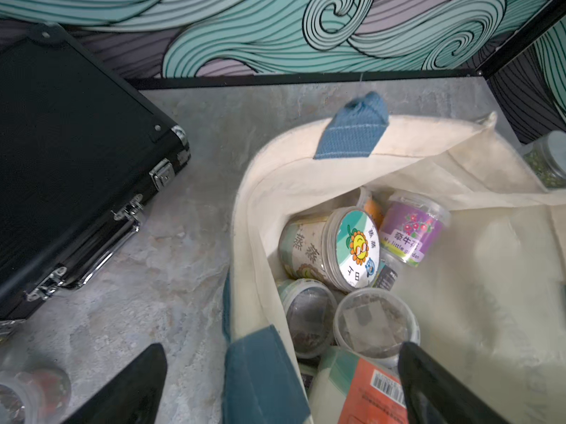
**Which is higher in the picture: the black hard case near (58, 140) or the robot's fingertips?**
the black hard case near (58, 140)

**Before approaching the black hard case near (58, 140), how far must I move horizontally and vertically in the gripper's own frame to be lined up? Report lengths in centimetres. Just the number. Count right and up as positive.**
-22.4, 4.4

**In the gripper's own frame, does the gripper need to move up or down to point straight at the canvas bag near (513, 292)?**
down

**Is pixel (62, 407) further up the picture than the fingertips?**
no

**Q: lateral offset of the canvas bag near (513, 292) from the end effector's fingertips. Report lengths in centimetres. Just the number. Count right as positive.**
21.2

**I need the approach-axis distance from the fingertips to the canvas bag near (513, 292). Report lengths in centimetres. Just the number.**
10.1

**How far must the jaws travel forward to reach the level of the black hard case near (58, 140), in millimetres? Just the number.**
182

